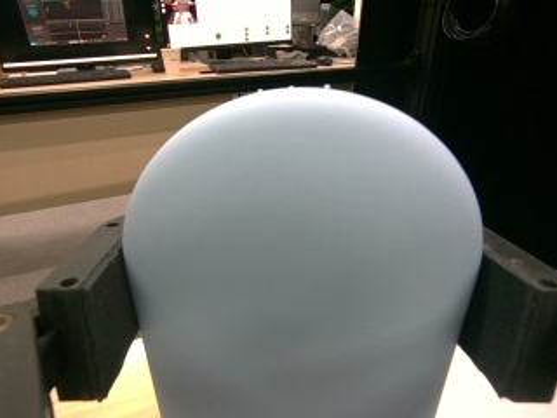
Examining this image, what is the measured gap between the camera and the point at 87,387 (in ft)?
0.224

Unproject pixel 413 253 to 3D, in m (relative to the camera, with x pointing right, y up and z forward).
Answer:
(0.025, -0.008, 0.071)

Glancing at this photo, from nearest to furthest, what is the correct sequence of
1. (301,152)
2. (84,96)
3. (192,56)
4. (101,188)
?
(301,152) < (84,96) < (101,188) < (192,56)

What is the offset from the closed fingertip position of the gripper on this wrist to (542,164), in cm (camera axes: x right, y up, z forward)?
(68.1, 12.3, 90.3)

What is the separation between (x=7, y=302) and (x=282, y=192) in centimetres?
174.6

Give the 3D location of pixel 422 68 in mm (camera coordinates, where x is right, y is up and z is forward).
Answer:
(442, 434, 1193)

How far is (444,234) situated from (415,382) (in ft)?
0.102

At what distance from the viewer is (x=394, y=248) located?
0.070 metres

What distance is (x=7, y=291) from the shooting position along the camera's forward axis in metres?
1.464

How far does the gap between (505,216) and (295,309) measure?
1.240 meters

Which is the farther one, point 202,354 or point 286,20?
point 286,20

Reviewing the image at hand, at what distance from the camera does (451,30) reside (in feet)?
3.526

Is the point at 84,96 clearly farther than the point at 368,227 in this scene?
Yes

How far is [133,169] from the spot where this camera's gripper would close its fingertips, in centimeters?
150.7

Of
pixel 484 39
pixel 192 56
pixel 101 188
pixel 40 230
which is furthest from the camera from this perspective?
pixel 40 230

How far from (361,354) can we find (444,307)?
0.019 metres

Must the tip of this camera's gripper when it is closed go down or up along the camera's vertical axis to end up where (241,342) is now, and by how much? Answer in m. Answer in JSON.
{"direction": "down", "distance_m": 0.018}

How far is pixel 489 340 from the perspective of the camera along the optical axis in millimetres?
81

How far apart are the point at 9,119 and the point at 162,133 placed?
0.518m

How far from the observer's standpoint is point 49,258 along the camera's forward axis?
167.9 centimetres

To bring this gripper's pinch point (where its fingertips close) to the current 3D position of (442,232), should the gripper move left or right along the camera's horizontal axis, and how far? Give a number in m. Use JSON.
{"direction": "right", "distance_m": 0.028}

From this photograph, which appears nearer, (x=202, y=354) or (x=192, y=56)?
(x=202, y=354)

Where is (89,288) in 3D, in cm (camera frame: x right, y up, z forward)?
(-3.4, -1.4, 6.6)

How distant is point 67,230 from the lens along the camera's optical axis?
1.910 metres

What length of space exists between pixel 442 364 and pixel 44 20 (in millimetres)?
1788

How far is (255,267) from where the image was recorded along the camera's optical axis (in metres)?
0.070

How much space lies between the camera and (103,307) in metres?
0.071
